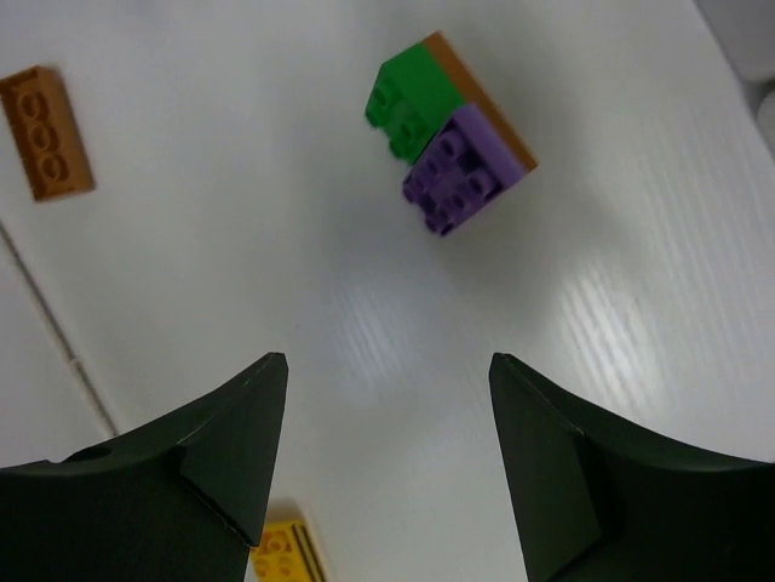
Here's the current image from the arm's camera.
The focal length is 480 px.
> To bring the purple brick at 466,164 into line with the stationary gripper, toward which side of the picture should it be moved?
1. left
2. right
1
> From the purple brick at 466,164 to the green brick at 413,100: what is the 3D move in camera-relative left/right, up/down and forward/back?
1. 19 mm to the left, 24 mm up and 4 mm forward
2. 19 mm to the left, 24 mm down and 4 mm forward
1
